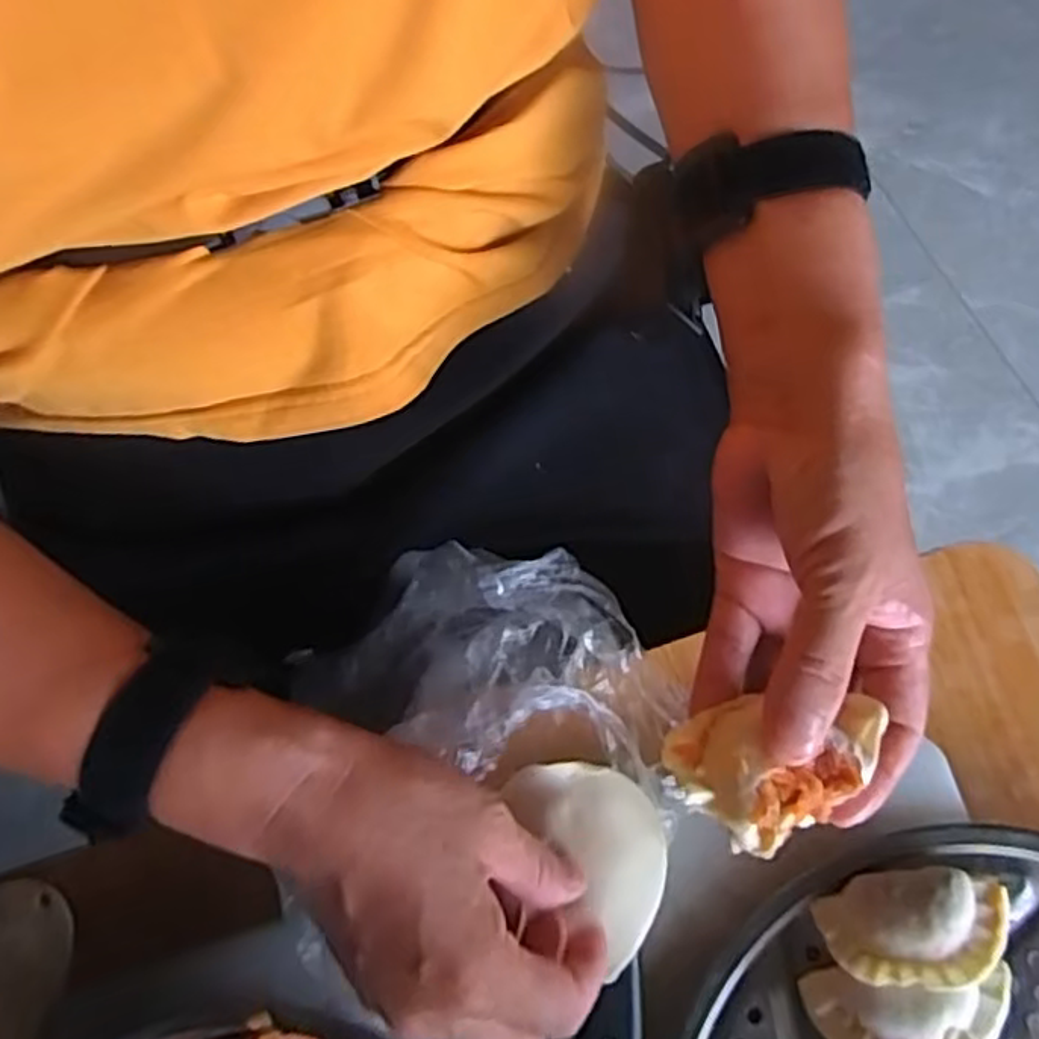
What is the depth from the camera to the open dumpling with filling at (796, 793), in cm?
27.2
